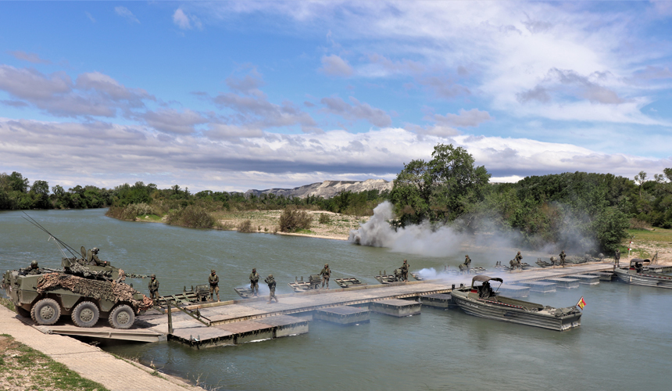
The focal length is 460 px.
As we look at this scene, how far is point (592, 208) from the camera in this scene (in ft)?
195

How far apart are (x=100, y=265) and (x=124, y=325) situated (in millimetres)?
2758

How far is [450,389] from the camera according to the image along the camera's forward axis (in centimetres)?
1688

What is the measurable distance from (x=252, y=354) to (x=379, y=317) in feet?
31.8

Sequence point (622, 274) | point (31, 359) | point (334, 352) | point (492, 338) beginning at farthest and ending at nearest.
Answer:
point (622, 274)
point (492, 338)
point (334, 352)
point (31, 359)

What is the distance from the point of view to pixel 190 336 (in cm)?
1897

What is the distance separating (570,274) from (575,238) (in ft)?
62.6

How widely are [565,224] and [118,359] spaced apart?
194ft

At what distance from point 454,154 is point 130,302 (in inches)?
2427

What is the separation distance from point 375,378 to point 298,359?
340cm

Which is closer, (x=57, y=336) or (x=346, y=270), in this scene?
(x=57, y=336)

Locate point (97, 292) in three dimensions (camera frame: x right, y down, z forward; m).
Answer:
(-9.49, 3.84, 18.30)

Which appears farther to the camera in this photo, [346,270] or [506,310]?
[346,270]

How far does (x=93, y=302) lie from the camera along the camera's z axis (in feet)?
60.8

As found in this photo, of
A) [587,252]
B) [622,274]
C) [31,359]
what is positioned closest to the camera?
[31,359]

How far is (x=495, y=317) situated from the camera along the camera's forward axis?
89.5ft

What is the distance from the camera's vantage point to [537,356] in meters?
21.0

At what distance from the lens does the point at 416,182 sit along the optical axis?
74.1 meters

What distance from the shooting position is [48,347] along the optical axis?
15406 mm

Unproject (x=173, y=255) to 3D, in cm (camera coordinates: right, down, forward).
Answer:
(-1837, 677, 5212)

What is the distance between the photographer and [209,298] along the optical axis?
25719mm

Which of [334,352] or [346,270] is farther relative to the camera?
[346,270]

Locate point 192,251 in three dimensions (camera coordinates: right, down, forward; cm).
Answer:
(-1759, 685, 5644)
